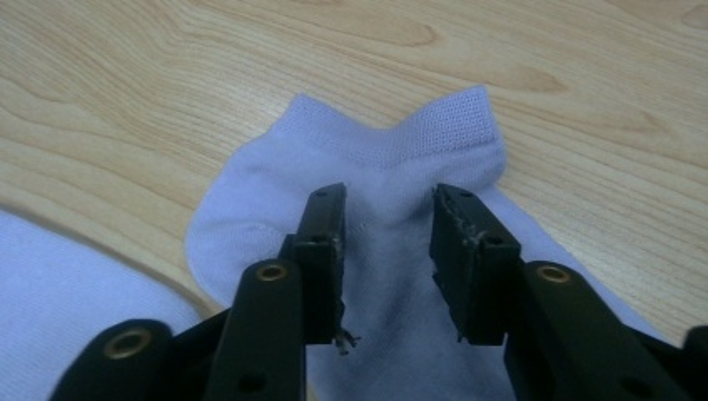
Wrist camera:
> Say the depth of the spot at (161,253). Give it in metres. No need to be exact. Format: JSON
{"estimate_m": 0.11}
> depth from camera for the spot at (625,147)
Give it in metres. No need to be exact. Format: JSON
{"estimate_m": 0.12}
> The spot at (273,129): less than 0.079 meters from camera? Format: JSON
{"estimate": false}
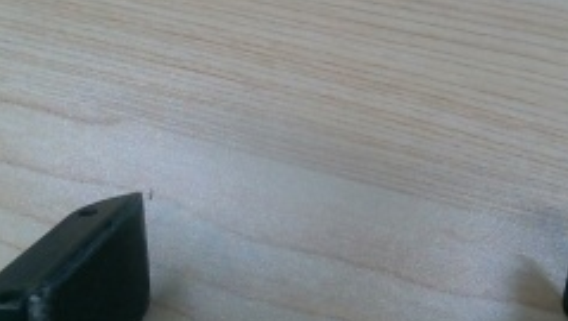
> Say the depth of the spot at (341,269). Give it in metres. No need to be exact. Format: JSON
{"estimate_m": 0.10}
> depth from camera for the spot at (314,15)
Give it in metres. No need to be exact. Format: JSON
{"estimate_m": 0.14}
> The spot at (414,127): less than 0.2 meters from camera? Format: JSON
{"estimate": true}
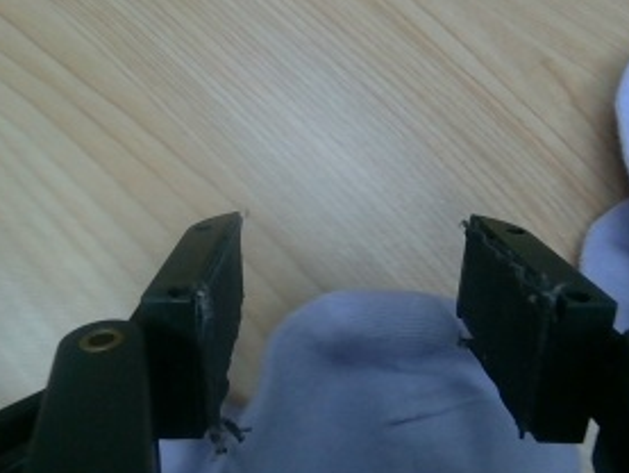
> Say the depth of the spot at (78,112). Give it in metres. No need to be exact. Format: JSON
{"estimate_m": 0.14}
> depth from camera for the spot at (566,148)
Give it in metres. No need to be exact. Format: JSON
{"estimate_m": 0.14}
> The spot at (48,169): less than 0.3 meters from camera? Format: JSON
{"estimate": true}
